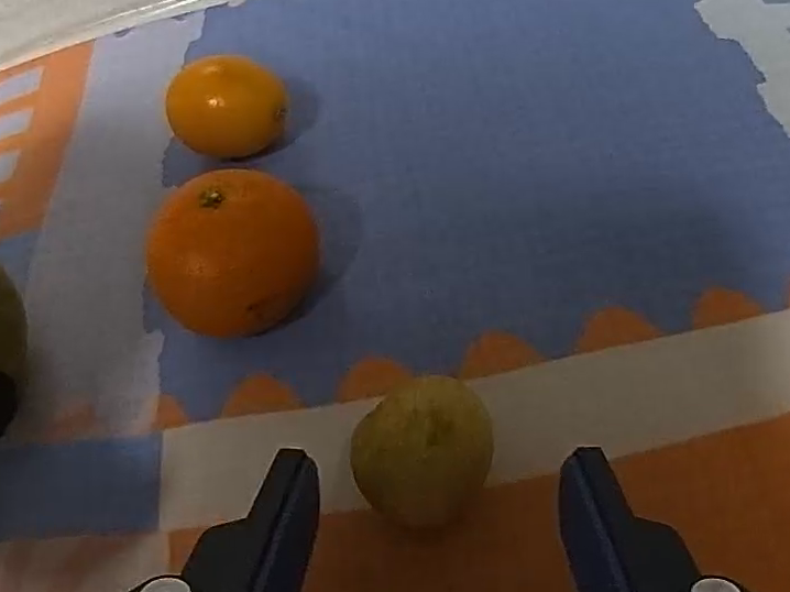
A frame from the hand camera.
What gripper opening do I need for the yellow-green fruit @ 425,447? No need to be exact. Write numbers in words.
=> One inch.
